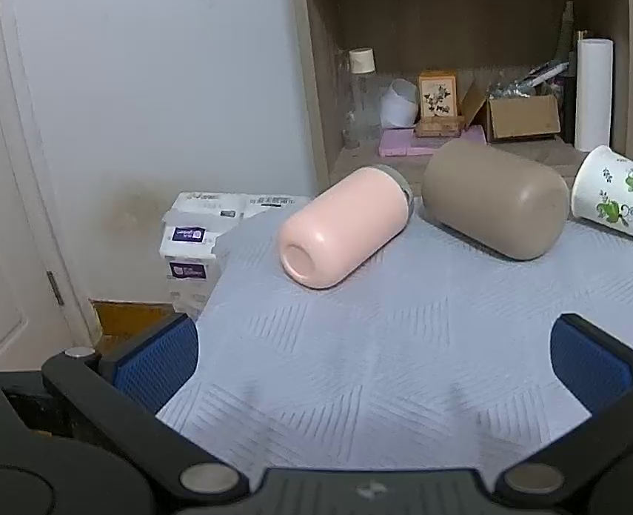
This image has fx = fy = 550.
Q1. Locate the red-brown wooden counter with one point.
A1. not in the image

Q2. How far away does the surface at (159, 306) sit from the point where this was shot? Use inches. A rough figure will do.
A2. approximately 59 inches

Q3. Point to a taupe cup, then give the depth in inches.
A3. (494, 201), 15 inches

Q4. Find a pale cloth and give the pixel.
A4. (434, 325)

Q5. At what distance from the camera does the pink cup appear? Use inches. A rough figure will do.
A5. approximately 16 inches

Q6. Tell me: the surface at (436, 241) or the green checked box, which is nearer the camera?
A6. no green checked box in view

